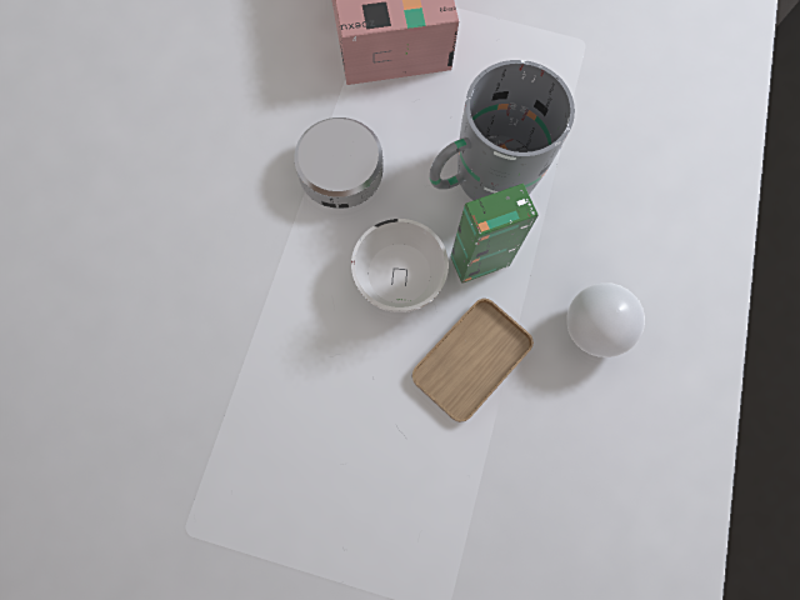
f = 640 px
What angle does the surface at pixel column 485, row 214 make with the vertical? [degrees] 90
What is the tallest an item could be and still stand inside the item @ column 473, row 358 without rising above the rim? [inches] 0.3
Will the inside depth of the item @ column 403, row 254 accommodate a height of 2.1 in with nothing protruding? No.
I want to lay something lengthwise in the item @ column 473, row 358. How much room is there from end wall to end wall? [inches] 4.0
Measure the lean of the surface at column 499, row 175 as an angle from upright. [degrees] 2
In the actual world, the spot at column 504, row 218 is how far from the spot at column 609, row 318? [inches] 5.2
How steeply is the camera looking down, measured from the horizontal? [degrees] 74
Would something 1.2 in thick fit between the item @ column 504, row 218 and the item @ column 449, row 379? No.
